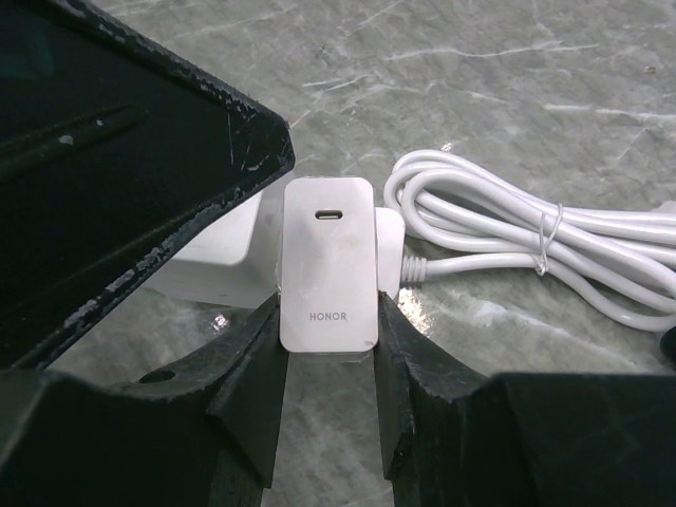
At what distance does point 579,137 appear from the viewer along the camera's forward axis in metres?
0.239

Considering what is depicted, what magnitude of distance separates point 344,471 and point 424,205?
0.135 m

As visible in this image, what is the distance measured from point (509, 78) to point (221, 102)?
0.229 meters

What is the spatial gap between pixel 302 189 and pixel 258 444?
74 mm

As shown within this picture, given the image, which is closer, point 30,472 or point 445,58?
point 30,472

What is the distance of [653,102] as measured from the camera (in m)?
0.241

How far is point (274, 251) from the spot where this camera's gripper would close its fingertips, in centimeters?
2.8

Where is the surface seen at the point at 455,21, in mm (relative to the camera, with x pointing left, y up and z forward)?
(-72, 151, 271)

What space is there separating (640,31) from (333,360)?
0.931 ft

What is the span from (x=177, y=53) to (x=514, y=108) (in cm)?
22.7

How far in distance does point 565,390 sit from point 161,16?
13.91 inches

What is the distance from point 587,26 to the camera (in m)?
0.261

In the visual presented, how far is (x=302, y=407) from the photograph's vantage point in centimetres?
20.9

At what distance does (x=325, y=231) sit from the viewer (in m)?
0.127

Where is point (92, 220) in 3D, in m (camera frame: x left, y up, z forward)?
(0.040, 0.005, 0.066)

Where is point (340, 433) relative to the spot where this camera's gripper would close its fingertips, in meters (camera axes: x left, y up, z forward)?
(-0.003, -0.071, 0.054)

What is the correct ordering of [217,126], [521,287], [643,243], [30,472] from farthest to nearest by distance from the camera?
[521,287] > [643,243] > [217,126] > [30,472]

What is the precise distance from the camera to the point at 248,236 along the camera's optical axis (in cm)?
13.9

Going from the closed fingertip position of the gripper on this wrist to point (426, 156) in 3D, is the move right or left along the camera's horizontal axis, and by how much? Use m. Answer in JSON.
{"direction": "right", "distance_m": 0.047}

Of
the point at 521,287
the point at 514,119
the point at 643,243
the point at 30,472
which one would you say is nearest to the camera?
the point at 30,472

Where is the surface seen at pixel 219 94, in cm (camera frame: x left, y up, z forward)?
(2.4, 2.9, 7.8)

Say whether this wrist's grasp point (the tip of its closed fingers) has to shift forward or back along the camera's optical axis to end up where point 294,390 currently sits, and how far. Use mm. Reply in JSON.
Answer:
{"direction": "forward", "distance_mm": 63}

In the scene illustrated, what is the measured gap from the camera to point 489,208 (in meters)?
0.203

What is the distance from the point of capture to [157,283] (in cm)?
16.8

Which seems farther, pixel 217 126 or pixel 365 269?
pixel 365 269

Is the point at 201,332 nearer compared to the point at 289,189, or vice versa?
the point at 289,189

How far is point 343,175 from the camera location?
0.805 feet
